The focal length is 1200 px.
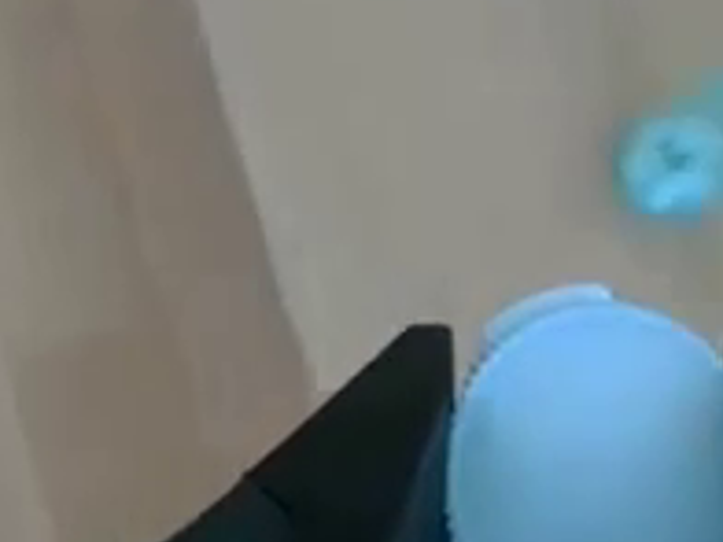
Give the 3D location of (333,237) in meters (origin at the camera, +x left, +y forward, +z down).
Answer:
(0.004, 0.224, -0.006)

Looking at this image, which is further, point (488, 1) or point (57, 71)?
point (57, 71)

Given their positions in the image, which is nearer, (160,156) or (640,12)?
(640,12)

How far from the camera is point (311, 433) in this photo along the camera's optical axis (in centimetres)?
8.1

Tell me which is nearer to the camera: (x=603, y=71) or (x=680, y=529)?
(x=680, y=529)

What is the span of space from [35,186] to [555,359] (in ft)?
0.948

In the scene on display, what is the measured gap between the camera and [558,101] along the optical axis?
0.791ft

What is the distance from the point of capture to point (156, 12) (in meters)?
0.378

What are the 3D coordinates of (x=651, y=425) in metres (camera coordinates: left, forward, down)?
(-0.023, 0.093, 0.012)

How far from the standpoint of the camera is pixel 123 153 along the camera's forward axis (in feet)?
1.205

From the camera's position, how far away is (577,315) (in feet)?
0.311

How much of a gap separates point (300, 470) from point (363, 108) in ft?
0.529

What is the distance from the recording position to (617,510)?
0.302 ft

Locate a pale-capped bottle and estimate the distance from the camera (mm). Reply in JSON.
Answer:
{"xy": [599, 473], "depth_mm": 92}

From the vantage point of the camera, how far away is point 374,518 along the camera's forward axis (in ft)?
0.227

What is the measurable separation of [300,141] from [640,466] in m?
0.144

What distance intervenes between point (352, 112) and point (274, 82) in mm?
16

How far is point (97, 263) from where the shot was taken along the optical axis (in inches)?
14.15
